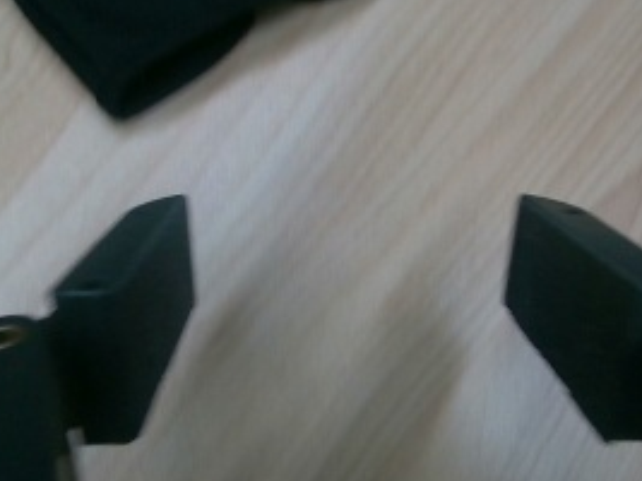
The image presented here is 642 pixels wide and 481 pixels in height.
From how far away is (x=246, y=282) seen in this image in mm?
119

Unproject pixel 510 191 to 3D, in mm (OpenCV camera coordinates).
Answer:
(48, -13, 133)

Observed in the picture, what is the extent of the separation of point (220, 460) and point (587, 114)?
0.425ft

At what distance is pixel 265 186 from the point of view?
12.8 cm

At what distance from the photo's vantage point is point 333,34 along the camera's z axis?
14.8 cm

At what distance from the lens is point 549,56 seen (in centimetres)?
15.2

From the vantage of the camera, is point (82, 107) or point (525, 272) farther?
point (82, 107)

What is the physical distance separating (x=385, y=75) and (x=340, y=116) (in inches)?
0.76

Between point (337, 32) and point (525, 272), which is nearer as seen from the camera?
point (525, 272)

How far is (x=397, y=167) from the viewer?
0.437 ft

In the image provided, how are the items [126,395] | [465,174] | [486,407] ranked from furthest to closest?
[465,174] > [486,407] > [126,395]

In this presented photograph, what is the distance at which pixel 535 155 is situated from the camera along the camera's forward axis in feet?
0.452

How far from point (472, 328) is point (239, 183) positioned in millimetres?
65

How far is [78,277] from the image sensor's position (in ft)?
0.231

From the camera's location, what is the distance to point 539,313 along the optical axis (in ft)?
0.298

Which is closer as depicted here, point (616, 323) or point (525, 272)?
point (616, 323)

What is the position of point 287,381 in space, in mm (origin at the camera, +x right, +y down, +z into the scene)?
(-7, 30, 111)

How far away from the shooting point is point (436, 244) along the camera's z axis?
0.413 feet

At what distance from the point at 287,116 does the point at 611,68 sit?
97 mm

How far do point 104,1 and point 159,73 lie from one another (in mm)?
24

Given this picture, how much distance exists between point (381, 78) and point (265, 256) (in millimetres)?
61

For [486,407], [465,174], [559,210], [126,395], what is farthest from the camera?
[465,174]

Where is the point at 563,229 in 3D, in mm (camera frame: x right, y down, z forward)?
(39, -2, 85)
